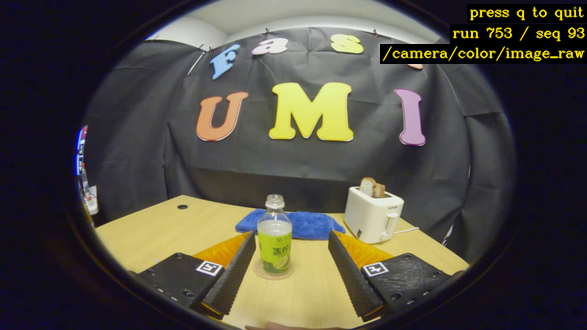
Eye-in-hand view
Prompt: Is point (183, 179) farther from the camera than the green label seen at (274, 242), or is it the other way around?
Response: point (183, 179)

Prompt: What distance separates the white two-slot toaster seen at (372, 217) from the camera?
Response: 35.4cm

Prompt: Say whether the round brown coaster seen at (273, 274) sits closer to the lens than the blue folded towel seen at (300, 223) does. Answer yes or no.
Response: yes

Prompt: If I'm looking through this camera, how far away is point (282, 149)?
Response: 63.3cm

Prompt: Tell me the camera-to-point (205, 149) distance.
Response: 71.6cm

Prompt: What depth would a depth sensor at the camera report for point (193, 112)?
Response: 73.9cm

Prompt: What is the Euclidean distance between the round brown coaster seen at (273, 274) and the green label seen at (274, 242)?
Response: 11.9cm

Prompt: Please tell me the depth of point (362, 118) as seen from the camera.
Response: 54.2cm

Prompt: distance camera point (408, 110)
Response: 44.7cm

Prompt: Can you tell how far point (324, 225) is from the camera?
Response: 47.2cm

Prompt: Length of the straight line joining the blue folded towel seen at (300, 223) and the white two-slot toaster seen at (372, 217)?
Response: 24.5cm

